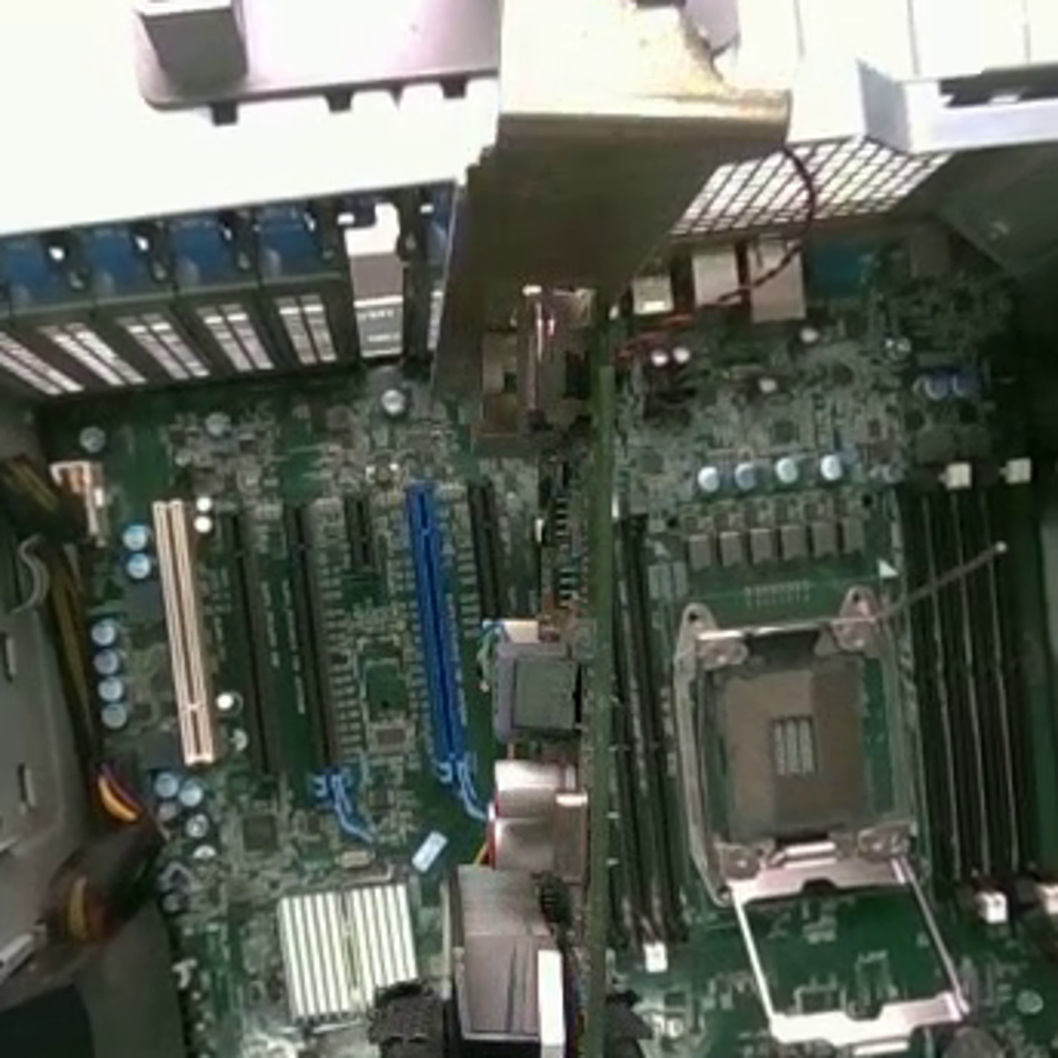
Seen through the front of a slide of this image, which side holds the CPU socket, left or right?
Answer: Right.
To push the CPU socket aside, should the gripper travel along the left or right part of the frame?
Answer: Right.
